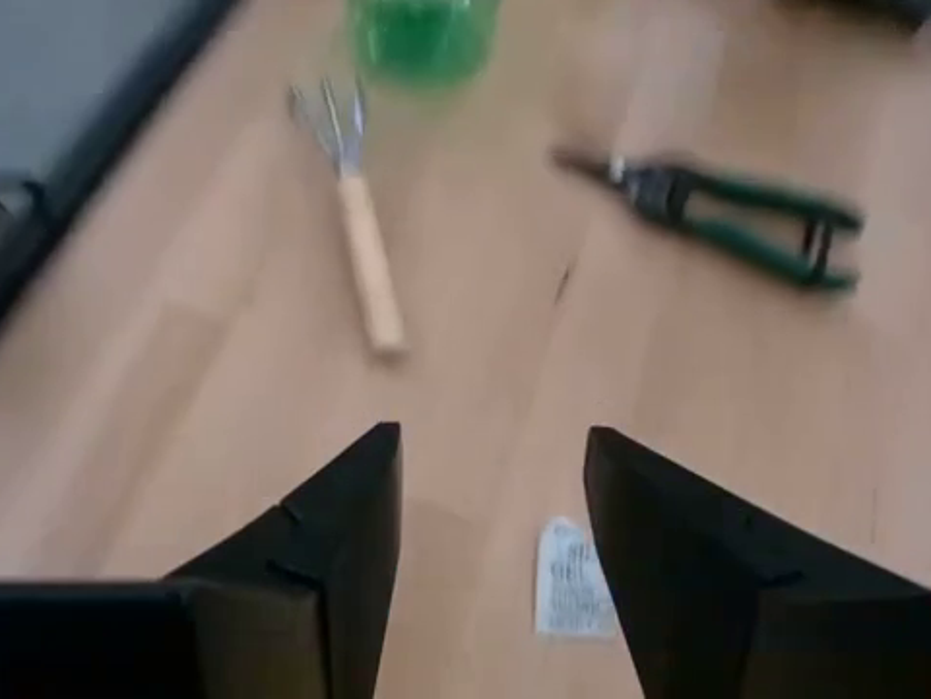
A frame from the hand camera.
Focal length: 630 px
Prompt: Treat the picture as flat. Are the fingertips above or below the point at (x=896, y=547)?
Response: In the picture, the fingertips are above the point at (x=896, y=547).

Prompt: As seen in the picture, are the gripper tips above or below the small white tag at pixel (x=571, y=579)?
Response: The gripper tips appear above the small white tag at pixel (x=571, y=579) in the picture.

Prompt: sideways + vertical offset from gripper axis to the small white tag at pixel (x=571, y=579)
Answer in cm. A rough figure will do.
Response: It's 4 cm right and 12 cm down.

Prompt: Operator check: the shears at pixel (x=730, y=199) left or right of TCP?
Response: For the shears at pixel (x=730, y=199), it's right.

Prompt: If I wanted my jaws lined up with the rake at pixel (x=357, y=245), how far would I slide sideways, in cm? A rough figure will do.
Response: I'd say 5 cm left.

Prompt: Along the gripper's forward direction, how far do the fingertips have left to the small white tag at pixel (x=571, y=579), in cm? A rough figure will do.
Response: 11 cm or so.

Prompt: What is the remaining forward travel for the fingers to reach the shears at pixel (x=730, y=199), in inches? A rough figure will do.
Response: 10 in from the fingertips.

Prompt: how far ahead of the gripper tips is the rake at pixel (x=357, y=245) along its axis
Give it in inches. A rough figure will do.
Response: About 8 in, forward only.

